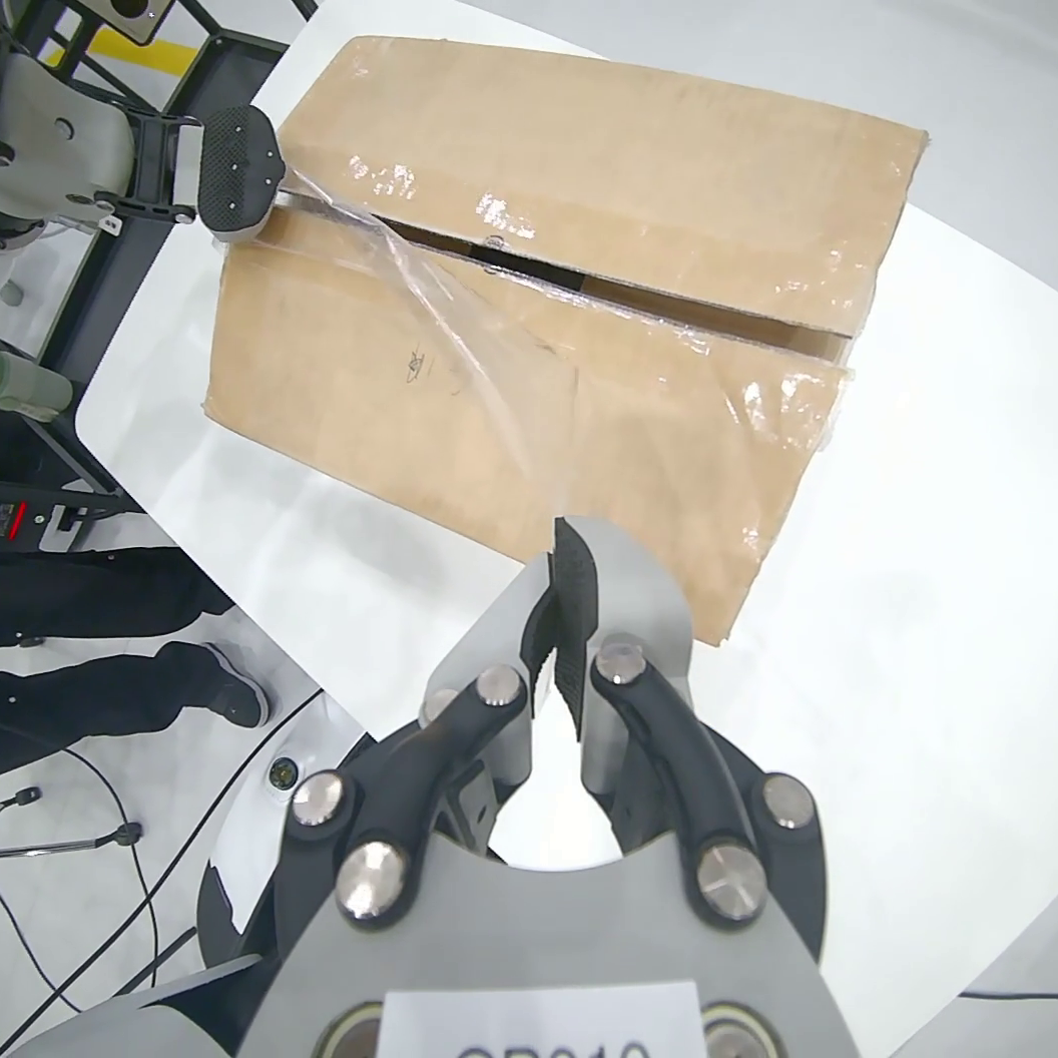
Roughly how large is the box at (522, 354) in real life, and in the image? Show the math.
Real size ≈ 24.6 cm
Opposite edges: (450, 528), (642, 68)
Size in pixels = √((642 - 450)² + (528 - 68)²) = 498 px
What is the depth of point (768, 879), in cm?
6.4
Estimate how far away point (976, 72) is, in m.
0.882
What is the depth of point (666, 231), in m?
0.202
